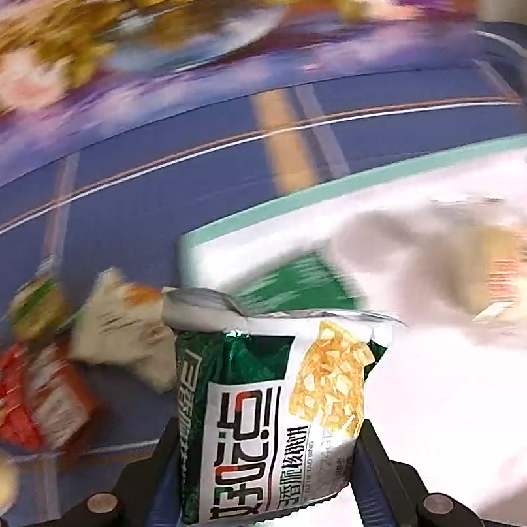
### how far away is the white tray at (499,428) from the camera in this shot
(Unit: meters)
The depth is 0.194 m.

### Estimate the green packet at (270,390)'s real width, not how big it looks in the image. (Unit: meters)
Probably around 0.049 m.

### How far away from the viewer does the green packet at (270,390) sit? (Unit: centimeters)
The green packet at (270,390) sits about 9.4 cm away.

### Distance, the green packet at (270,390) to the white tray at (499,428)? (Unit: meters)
Just about 0.170 m.

